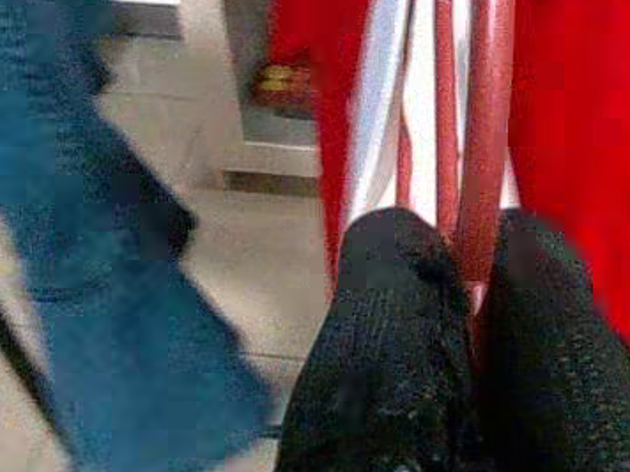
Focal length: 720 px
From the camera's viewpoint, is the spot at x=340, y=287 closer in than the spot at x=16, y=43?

yep

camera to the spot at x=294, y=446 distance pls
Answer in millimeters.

64 millimeters

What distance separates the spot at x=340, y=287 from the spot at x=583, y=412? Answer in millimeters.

28 millimeters

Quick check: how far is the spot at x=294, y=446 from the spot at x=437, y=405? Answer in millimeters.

13 millimeters

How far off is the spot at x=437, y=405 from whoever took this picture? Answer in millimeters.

60 millimeters

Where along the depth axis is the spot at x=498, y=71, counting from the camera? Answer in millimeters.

72 millimeters

